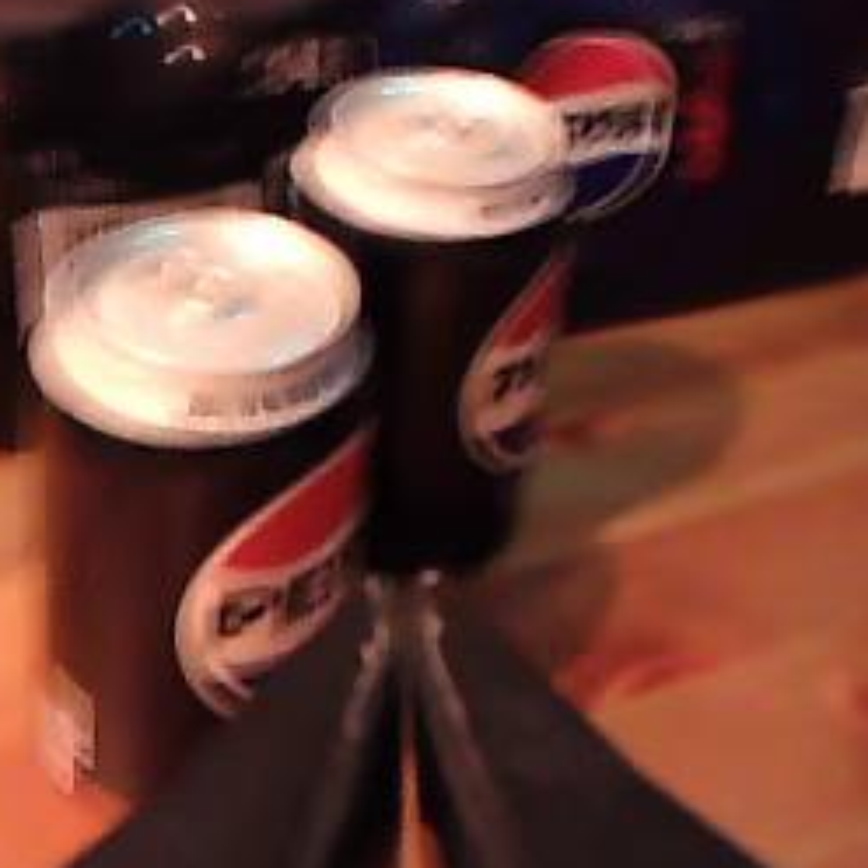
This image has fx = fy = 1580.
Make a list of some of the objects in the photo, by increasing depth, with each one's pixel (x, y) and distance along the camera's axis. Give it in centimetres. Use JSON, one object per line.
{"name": "black pepsi can", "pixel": [208, 418], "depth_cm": 27.2}
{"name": "black pepsi can", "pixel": [446, 190], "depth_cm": 33.7}

